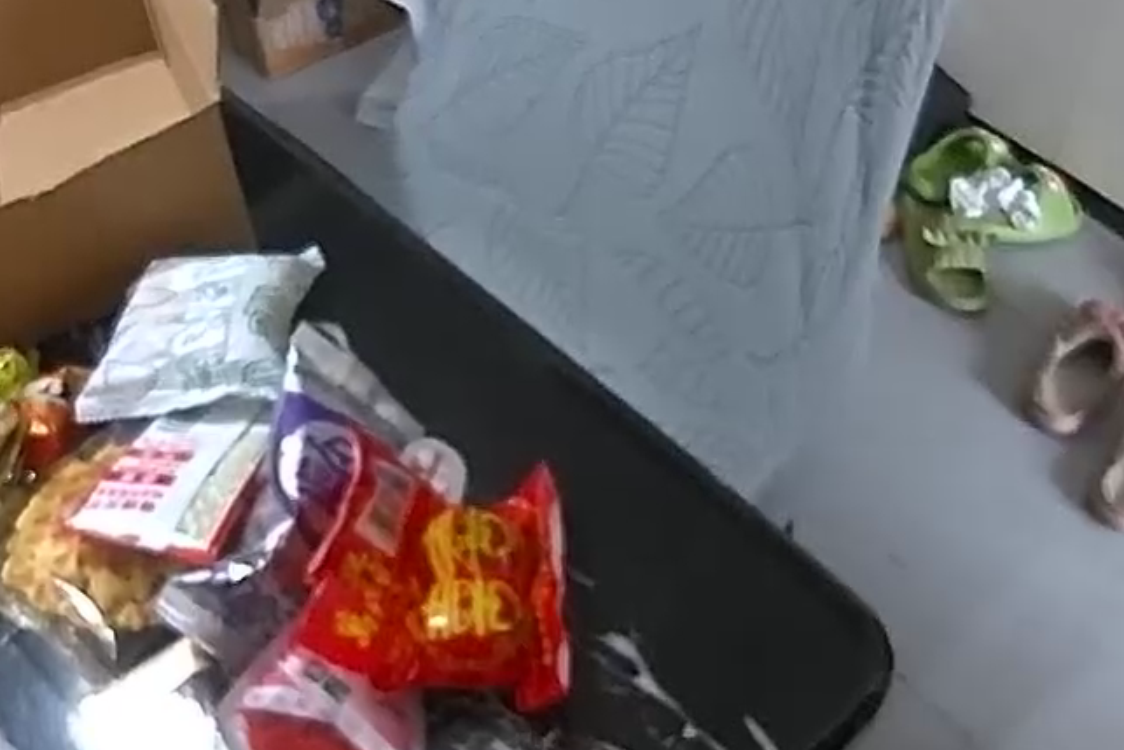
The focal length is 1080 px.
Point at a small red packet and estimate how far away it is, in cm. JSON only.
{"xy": [422, 586], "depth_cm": 34.9}
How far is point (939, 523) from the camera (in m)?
1.195
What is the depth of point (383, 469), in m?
0.354
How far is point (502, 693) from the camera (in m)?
0.355
